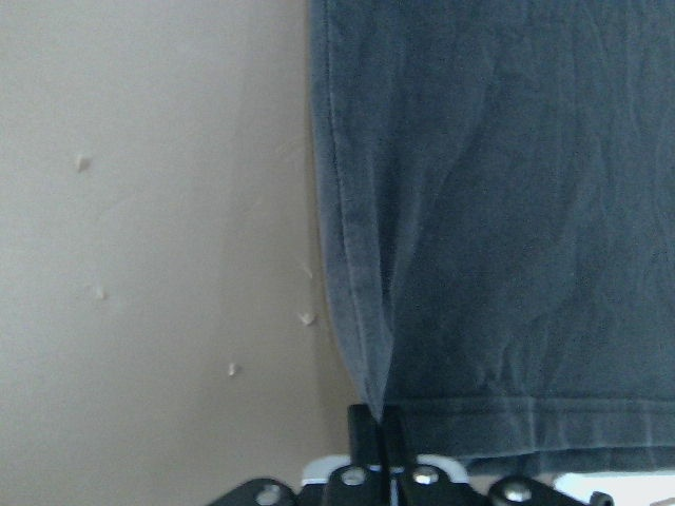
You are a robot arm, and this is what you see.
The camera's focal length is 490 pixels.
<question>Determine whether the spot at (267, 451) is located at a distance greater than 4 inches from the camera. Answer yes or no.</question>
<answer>yes</answer>
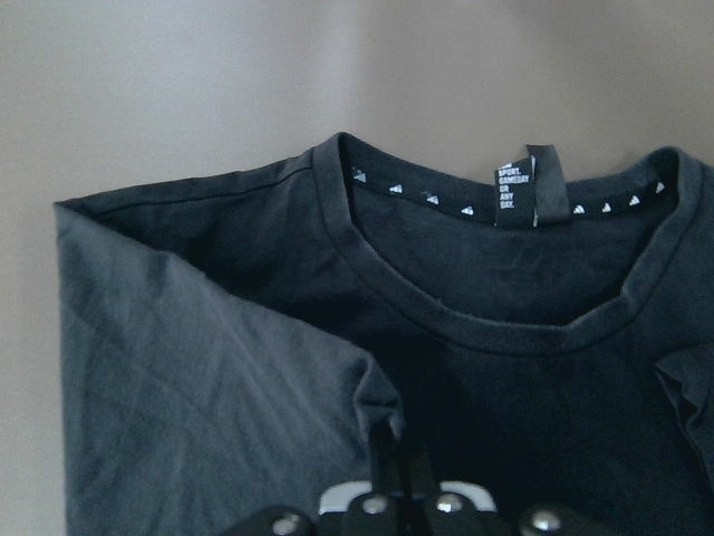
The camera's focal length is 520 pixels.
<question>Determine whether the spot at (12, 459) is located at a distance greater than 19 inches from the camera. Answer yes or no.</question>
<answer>no</answer>
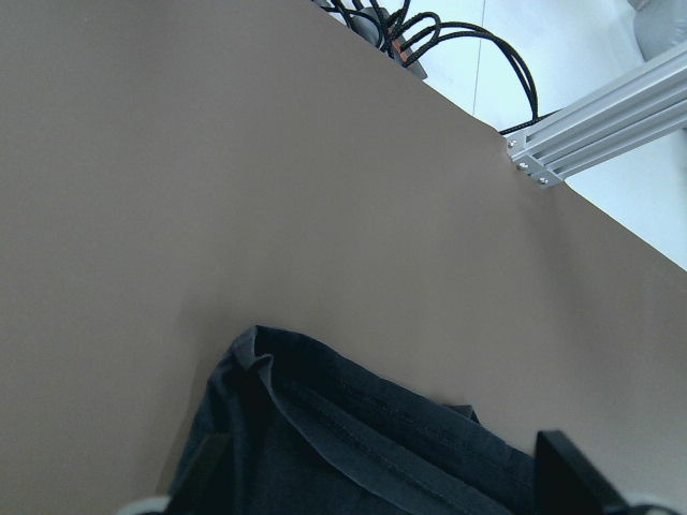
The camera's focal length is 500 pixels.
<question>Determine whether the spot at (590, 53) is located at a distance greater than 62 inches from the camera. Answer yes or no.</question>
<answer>no</answer>
